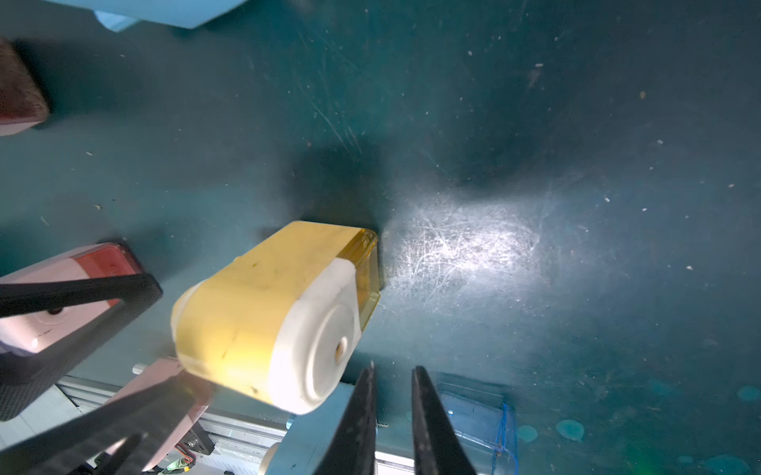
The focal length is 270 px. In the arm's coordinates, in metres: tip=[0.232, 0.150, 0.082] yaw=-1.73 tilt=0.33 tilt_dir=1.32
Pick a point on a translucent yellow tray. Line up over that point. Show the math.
Translucent yellow tray: pixel (368, 272)
Where the gripper would land: (425, 273)
Gap right in the picture ≈ -0.028 m
Gap up in the picture ≈ 0.009 m
Picture right, in the arm's axes = (cos(yaw), sin(yaw)) = (cos(-1.73), sin(-1.73)) = (-0.159, -0.987)
Picture up, in the arm's axes = (-sin(yaw), cos(yaw)) = (0.987, -0.159)
Move = gap right · picture right + gap up · picture up = -0.028 · (-0.159, -0.987) + 0.009 · (0.987, -0.159) = (0.013, 0.026) m
New position = tip + move = (0.232, 0.150) + (0.013, 0.026) = (0.245, 0.176) m
Length of the move = √(0.013² + 0.026²) = 0.029 m
Lined up to begin with (within 0.02 m)? 0.029 ≥ 0.02, so no
